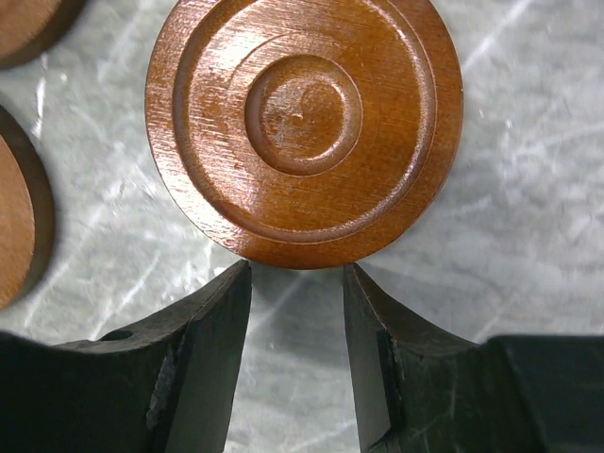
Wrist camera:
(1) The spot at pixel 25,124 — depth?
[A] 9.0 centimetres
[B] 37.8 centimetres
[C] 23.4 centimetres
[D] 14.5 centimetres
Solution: [D] 14.5 centimetres
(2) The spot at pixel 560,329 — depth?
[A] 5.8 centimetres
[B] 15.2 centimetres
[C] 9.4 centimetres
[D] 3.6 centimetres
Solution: [B] 15.2 centimetres
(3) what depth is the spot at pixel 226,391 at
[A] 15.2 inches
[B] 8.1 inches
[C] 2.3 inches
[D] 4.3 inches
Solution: [D] 4.3 inches
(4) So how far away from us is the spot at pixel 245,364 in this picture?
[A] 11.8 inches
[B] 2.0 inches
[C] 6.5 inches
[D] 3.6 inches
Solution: [C] 6.5 inches
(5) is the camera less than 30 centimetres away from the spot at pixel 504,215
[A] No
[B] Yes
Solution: [B] Yes
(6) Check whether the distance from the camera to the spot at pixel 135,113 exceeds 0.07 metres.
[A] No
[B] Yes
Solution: [B] Yes
